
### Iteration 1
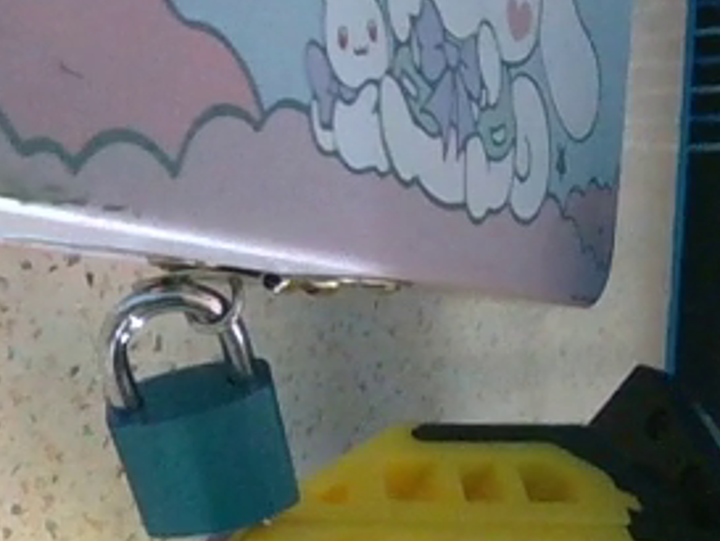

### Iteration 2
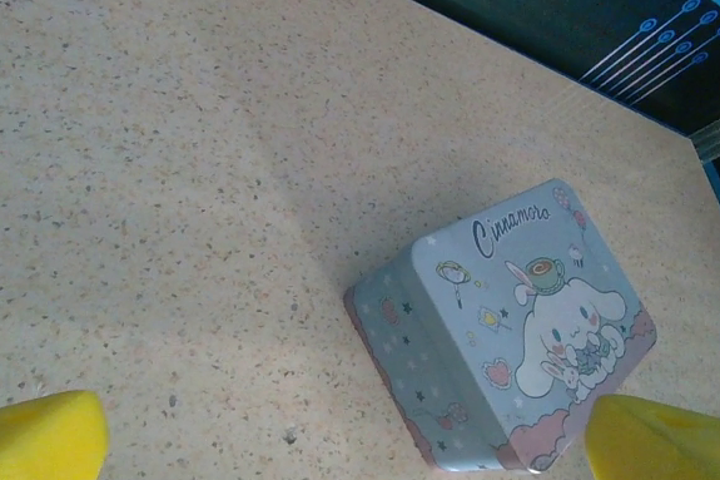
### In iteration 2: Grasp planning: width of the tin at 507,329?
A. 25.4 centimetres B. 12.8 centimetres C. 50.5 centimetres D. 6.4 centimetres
B

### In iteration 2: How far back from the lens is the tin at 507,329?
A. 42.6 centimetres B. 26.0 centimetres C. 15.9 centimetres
B

